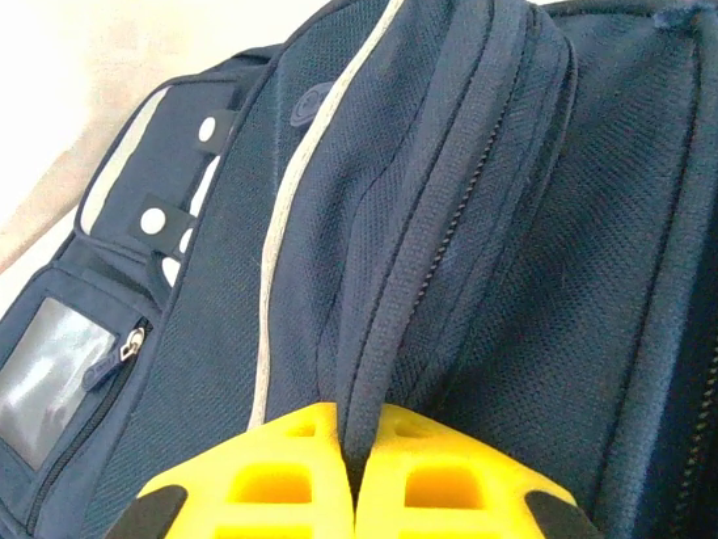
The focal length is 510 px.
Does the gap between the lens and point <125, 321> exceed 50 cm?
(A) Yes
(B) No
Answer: B
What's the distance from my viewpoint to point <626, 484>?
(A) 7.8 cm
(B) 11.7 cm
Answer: A
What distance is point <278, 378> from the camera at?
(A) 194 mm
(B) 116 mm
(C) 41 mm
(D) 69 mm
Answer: B
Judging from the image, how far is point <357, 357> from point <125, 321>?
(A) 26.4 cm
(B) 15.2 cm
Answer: A
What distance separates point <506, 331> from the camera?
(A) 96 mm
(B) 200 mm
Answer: A
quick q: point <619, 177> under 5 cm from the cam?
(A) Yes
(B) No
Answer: B
